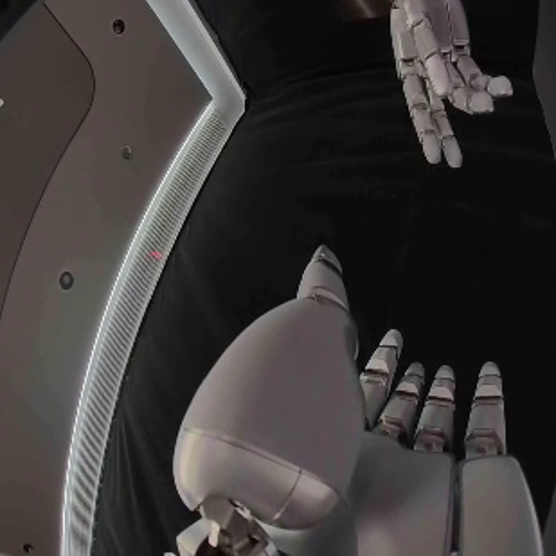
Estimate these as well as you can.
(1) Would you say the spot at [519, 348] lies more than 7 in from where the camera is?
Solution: Yes.
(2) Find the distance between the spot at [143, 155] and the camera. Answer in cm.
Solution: 119.1
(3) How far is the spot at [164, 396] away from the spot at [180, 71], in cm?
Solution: 133.3
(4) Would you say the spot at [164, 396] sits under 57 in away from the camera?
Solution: Yes.
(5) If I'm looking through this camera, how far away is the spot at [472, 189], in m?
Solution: 0.416
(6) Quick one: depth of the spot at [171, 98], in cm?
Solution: 120.1
